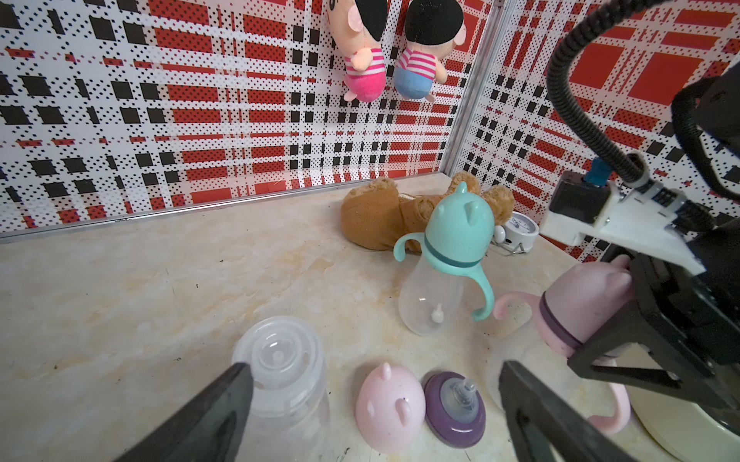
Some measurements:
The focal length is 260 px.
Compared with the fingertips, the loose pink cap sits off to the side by 1.4 cm right.
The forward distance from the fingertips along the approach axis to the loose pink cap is 7.3 cm.
